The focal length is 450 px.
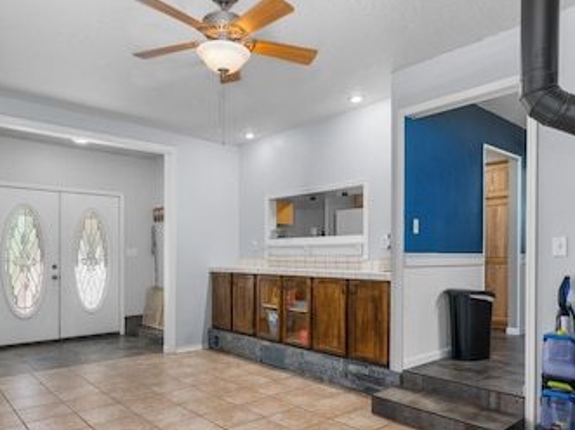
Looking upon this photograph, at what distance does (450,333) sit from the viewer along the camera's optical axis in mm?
4062

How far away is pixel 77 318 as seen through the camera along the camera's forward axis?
243 inches

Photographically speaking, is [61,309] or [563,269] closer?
[563,269]

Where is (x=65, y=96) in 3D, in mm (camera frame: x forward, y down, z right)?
(4408, -1122, -2151)

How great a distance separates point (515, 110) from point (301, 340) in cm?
330

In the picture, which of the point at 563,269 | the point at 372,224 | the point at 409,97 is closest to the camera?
the point at 563,269

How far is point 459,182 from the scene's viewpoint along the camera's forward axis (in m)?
4.45

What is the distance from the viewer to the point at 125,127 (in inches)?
207

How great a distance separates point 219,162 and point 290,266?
1823 mm

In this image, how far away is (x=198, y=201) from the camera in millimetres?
5853

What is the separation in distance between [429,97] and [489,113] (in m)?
1.69

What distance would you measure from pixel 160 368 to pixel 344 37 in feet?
11.9

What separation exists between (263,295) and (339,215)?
1256 millimetres

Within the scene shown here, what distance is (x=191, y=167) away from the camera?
19.2ft

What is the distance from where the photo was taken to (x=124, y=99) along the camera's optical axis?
451 centimetres

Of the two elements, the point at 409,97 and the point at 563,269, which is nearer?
the point at 563,269

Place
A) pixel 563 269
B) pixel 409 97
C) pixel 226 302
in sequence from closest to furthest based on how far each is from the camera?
1. pixel 563 269
2. pixel 409 97
3. pixel 226 302

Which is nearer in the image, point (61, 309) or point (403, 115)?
point (403, 115)

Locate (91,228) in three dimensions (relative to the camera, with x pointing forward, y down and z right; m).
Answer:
(6.40, 0.22, -2.84)

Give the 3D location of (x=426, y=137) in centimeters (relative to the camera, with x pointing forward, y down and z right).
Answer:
(408, -66, 122)

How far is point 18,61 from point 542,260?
4.14m

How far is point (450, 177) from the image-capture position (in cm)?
434

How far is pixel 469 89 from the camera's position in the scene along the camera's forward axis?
3.41 metres
